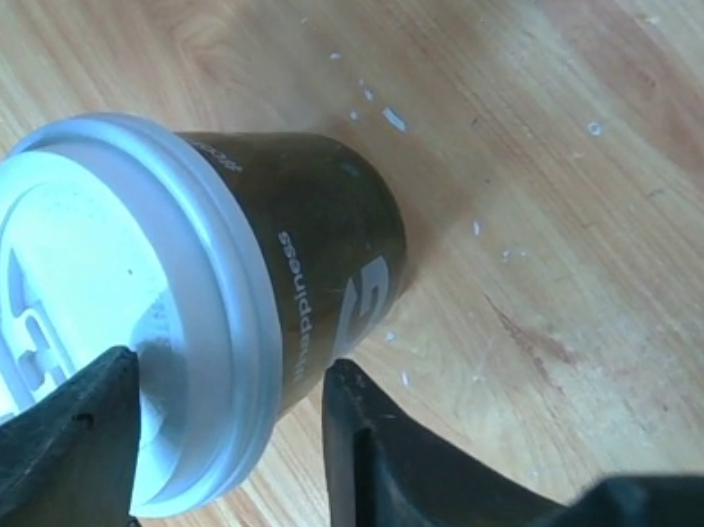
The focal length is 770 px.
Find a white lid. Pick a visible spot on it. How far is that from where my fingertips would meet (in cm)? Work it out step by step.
Where the fingertips would meet: pixel (229, 367), depth ≈ 14.9 cm
White lid: pixel (102, 247), depth ≈ 14.7 cm
Ahead = object depth − fingertip depth = 14.7 − 14.9 = -0.2 cm
Right of the fingertips ≈ -2.4 cm
Down from the fingertips ≈ -2.3 cm
Total distance = √(ahead² + right² + down²) = √((-0.2)² + (-2.4)² + (-2.3)²) = 3.3 cm
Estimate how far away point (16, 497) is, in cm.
7.9
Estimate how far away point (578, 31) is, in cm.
18.4
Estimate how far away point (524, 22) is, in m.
0.191
